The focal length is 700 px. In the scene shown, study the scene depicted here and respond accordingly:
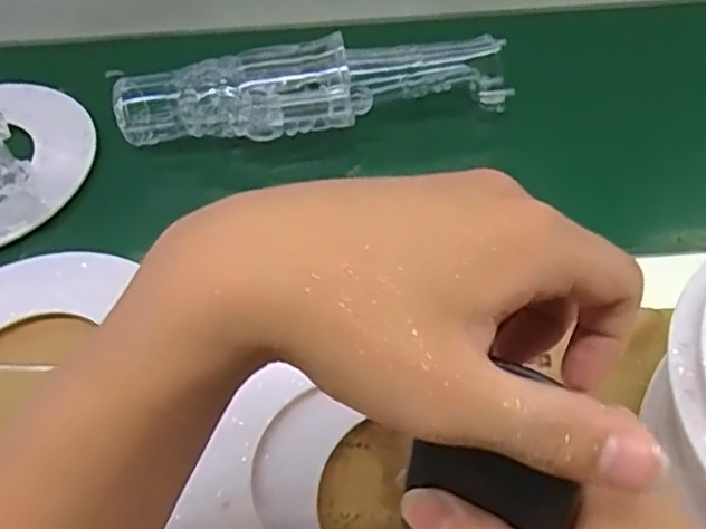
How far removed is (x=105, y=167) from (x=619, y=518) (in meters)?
0.454

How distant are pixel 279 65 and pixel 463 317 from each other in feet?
1.274

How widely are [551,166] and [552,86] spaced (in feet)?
0.245

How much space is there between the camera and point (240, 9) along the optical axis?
68.3 cm

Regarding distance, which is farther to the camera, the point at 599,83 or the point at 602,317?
the point at 599,83

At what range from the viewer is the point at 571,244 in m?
0.203

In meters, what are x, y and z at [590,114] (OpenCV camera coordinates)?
(0.222, -0.140, 0.654)

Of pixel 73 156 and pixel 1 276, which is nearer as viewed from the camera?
pixel 1 276

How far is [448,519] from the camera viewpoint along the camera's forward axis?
0.777 ft

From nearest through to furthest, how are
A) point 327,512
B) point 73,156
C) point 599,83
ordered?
1. point 327,512
2. point 73,156
3. point 599,83

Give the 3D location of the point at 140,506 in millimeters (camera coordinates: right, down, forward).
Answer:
(-71, 81, 237)

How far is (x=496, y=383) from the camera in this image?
0.186 m

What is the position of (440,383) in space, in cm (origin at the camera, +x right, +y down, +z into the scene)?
(2.3, 3.1, 18.4)

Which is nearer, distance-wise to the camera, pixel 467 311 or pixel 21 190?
pixel 467 311

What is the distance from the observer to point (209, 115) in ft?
1.756

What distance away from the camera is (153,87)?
0.552 m

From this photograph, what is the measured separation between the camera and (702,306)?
311mm

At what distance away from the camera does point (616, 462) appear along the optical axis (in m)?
0.182

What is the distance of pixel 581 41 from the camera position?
2.102 ft

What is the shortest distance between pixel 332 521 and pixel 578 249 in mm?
224

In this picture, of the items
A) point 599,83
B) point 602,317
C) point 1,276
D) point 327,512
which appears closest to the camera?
point 602,317

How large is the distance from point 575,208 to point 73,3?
529mm

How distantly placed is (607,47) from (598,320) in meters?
0.485
